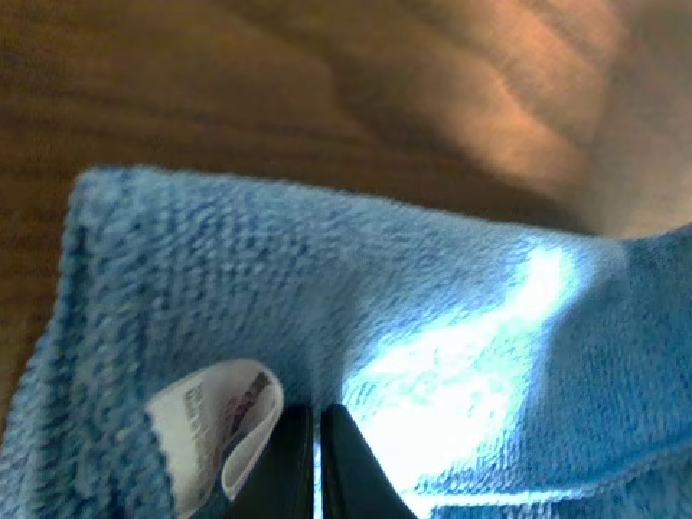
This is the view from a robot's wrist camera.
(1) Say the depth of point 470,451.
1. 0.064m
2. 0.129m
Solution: 2
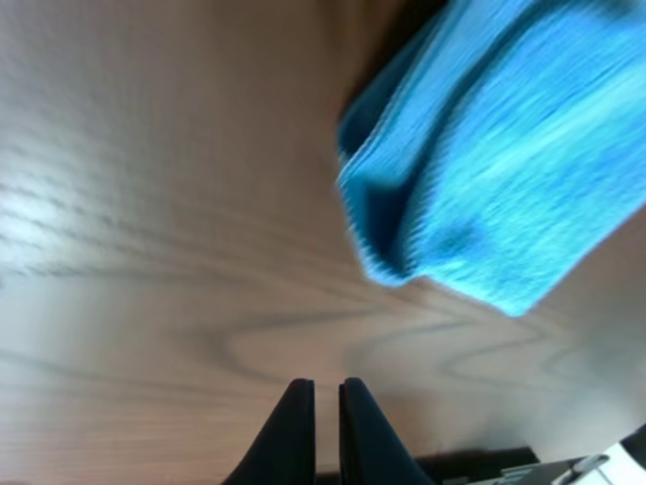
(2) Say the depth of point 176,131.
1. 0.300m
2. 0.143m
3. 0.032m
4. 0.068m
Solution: 2
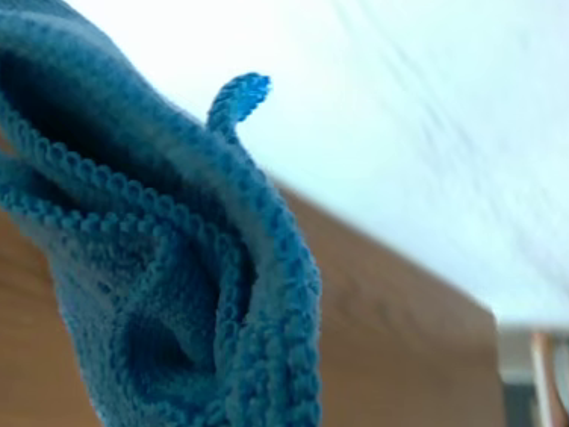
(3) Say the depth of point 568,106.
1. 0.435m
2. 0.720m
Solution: 1
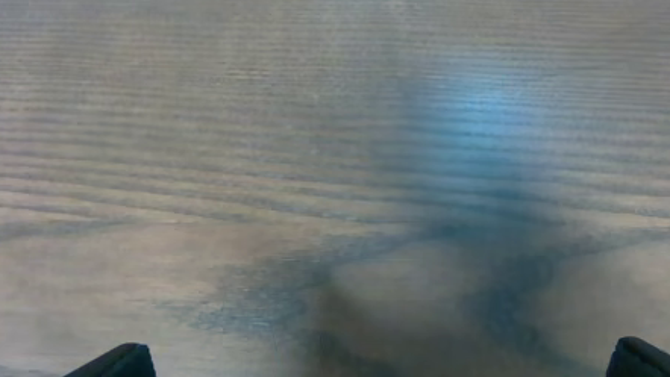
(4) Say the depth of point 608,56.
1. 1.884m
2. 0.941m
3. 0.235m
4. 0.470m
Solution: 3
